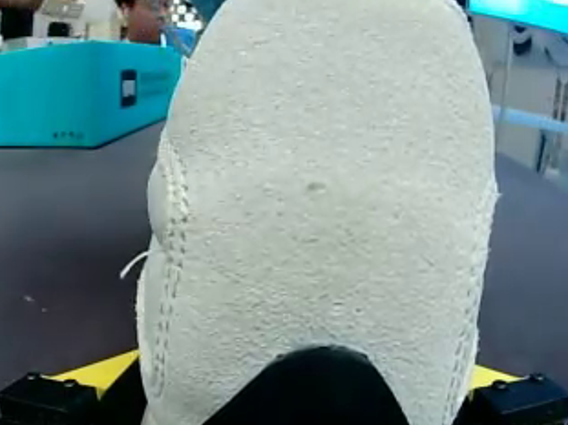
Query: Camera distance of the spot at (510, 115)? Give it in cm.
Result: 204.2 cm
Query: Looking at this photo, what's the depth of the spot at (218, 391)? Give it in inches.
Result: 2.5 in
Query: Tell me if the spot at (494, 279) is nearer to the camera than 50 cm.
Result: yes
